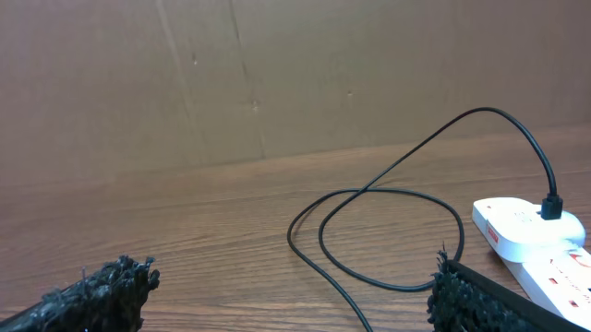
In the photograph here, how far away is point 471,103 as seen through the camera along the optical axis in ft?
1.846

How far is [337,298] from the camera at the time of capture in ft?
1.000

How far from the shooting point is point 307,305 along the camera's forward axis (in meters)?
0.303

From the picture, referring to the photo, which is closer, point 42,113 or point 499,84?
point 499,84

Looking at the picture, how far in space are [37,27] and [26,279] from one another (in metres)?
0.496

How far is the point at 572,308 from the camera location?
22.7 centimetres

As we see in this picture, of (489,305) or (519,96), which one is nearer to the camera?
(489,305)

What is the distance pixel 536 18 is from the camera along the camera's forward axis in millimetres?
493

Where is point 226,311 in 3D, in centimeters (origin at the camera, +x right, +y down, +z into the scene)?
(-7.0, 15.5, 31.5)

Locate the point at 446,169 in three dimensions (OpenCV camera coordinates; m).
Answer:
(0.251, 0.007, 0.488)

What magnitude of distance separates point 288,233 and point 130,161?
514mm

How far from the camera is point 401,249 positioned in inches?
13.73

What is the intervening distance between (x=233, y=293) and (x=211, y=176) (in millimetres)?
332

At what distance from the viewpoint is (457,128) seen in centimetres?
58.5

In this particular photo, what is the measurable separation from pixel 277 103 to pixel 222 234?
0.293 meters

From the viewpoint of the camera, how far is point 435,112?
0.578 metres

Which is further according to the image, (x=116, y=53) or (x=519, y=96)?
(x=116, y=53)
